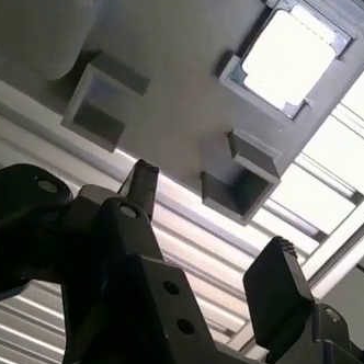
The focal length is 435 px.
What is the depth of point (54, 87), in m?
0.268
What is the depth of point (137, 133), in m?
0.280
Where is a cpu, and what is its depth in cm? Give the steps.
Location: (289, 48)
Endpoints: (259, 34), (320, 78)
Apparent size = √((320 − 259)² + (78 − 34)²) = 75 px
Physical size ≈ 4.3 cm
Distance = focal length × physical size / apparent size = 435 × 4.3 / 75 = 24.9 cm
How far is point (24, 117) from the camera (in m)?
0.280
